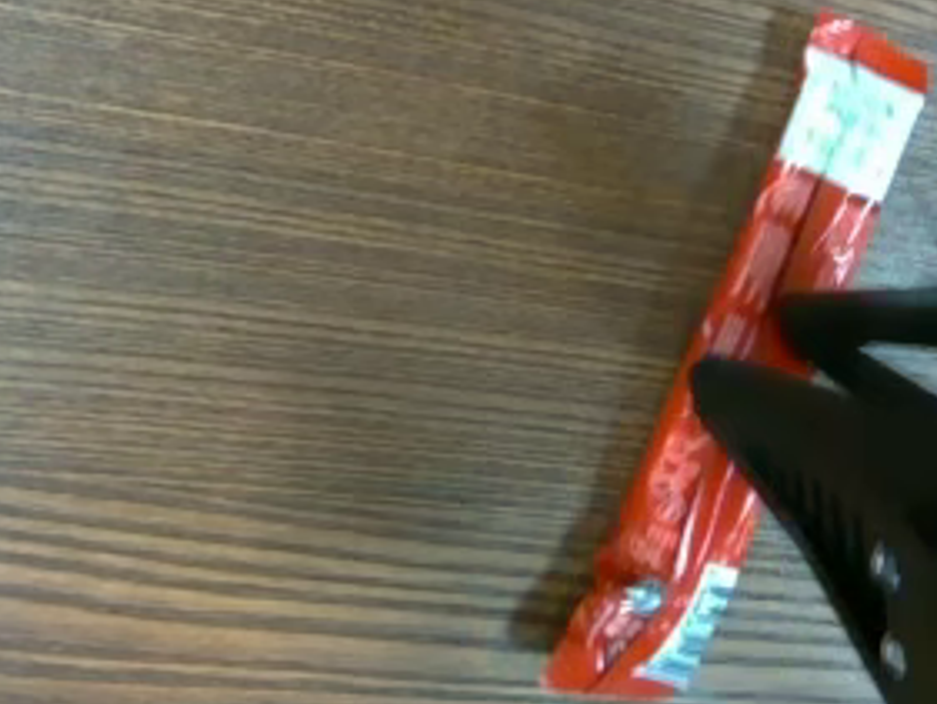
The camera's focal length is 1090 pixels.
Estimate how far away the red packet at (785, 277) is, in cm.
23.1
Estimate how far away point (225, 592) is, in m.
0.217
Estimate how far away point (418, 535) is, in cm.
22.5
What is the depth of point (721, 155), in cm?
22.6
